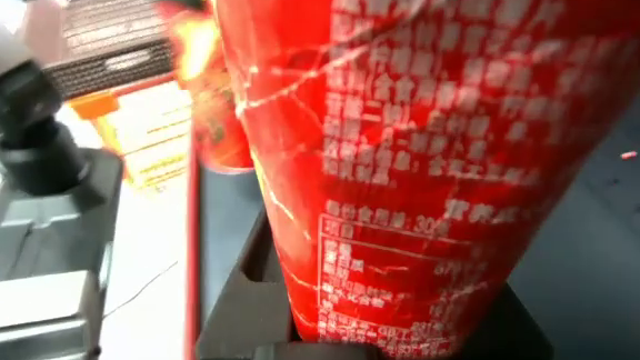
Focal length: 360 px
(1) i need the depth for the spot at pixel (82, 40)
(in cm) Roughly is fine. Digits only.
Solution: 64
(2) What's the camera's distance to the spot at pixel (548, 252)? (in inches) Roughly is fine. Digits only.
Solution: 10
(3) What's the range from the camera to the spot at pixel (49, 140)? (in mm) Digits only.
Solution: 428
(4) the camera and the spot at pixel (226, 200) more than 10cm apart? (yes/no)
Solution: yes
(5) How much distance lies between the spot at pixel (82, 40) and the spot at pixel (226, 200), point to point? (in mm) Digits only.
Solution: 556
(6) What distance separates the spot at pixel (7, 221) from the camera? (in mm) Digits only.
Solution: 430
